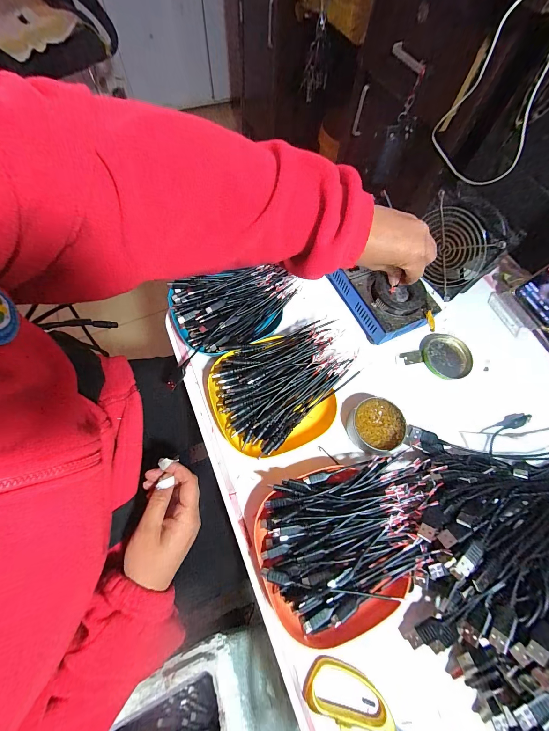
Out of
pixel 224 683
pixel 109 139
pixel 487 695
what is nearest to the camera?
pixel 109 139

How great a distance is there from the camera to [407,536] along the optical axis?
27.1 cm

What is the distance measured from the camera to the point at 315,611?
252mm

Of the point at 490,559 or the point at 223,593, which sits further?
the point at 223,593

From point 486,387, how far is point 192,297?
41.9 centimetres

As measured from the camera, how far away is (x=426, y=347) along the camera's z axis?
1.323 ft

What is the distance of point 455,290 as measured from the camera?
1.408ft

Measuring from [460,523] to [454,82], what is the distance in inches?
26.24

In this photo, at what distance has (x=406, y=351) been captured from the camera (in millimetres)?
401

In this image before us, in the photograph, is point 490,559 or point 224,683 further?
point 224,683

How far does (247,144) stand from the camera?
0.832 ft

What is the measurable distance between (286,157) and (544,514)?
17.18 inches

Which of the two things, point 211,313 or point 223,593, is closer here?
point 211,313

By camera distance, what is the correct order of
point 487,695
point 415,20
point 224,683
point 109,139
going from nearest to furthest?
point 109,139 → point 487,695 → point 224,683 → point 415,20

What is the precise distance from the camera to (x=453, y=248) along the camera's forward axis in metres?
0.396

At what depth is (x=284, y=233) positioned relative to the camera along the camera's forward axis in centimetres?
28.0

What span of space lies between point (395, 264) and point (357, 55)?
29.61 inches

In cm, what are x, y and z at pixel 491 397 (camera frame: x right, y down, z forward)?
(29.7, 4.3, 38.2)

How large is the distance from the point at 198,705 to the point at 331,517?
0.384 m

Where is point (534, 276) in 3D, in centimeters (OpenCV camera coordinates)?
(37.7, -12.9, 40.5)

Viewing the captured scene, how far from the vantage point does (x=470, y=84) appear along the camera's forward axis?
1.466 ft

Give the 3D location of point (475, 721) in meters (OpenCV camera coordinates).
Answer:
(0.181, 0.320, 0.250)

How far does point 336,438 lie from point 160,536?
0.722 ft
